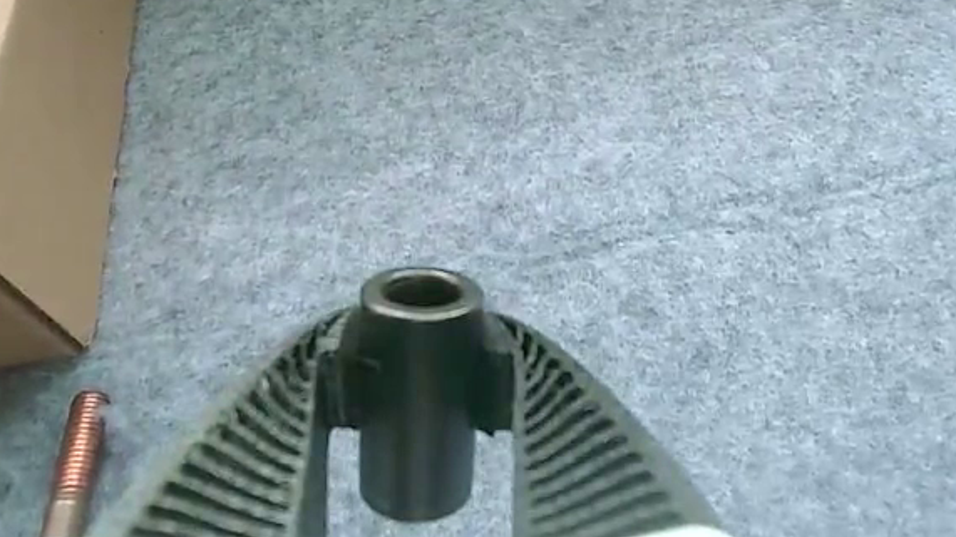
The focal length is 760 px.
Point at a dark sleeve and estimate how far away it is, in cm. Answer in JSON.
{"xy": [417, 432], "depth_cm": 11.4}
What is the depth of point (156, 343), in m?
0.221
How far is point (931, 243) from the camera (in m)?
0.222
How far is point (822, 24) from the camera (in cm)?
27.7
